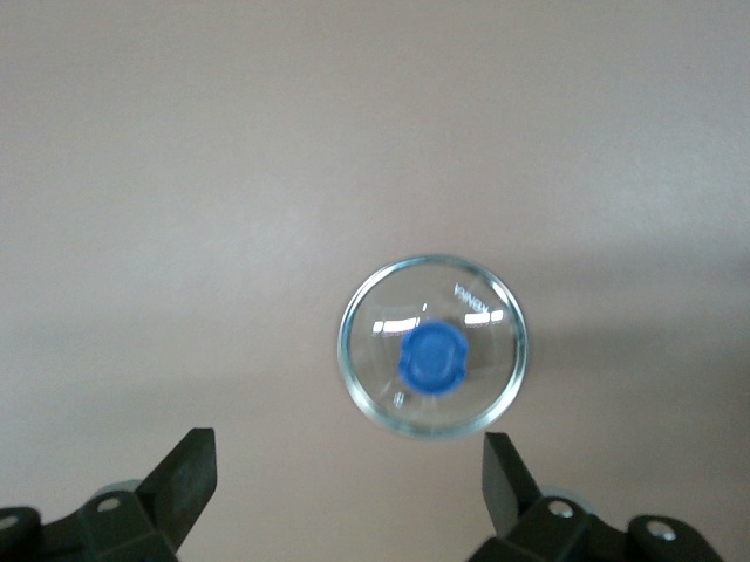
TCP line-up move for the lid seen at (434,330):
right: 5.6 cm, then up: 0.6 cm
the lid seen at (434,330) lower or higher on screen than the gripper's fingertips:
higher
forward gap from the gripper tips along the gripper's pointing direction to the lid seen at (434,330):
21.6 cm
